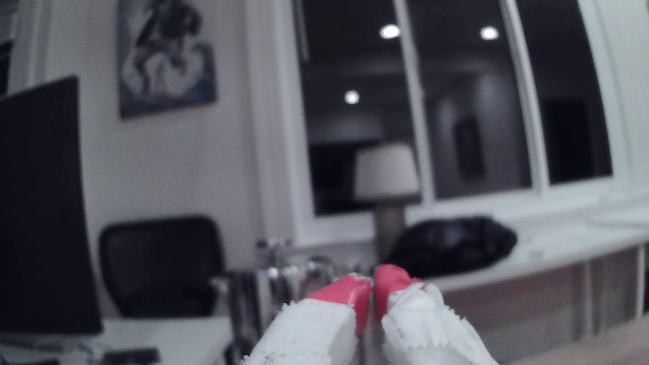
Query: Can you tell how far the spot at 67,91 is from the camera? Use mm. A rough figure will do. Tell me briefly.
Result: I'd say 414 mm.
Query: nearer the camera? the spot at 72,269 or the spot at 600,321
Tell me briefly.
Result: The spot at 72,269, it seems.
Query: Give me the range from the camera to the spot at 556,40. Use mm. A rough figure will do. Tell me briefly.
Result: The camera is 1096 mm from the spot at 556,40.
